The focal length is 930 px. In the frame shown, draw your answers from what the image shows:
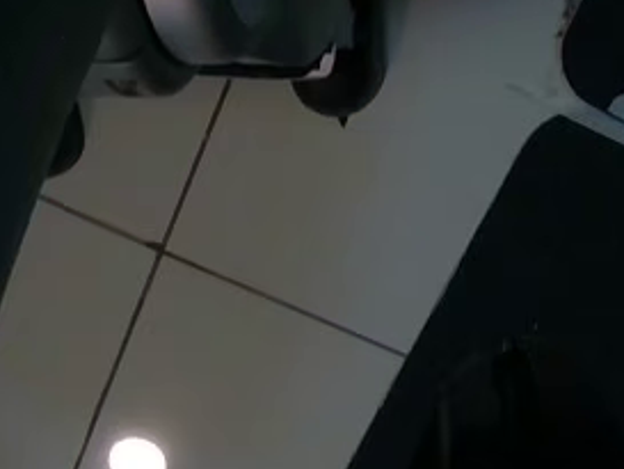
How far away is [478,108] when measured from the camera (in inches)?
22.18

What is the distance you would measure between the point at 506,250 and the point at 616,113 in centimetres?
11.3

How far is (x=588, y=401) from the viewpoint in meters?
0.086

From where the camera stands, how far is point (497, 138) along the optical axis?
0.567m

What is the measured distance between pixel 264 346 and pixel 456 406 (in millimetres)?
571

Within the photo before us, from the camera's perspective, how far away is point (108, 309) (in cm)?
66.8

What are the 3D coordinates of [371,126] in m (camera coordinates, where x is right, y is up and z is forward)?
(0.039, 0.068, 0.583)

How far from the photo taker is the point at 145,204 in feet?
2.074

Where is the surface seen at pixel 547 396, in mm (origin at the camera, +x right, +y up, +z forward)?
(22, -15, 86)

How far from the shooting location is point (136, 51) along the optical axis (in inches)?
8.98

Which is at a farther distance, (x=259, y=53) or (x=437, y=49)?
(x=437, y=49)

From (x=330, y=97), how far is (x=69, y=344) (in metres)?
0.269

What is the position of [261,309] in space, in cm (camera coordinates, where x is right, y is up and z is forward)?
(-3.2, -5.1, 64.5)

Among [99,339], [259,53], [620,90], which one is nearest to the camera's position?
[259,53]

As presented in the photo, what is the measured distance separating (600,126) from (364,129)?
146 mm

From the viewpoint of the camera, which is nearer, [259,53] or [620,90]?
[259,53]

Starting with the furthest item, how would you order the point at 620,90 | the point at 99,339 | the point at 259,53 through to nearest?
the point at 99,339 → the point at 620,90 → the point at 259,53

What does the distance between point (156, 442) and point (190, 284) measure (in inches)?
5.22

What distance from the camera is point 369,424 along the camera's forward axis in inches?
26.10

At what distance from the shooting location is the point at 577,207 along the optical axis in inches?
22.41

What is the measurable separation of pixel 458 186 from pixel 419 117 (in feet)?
0.166

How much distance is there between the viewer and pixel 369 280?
62.1cm

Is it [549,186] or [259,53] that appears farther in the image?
[549,186]
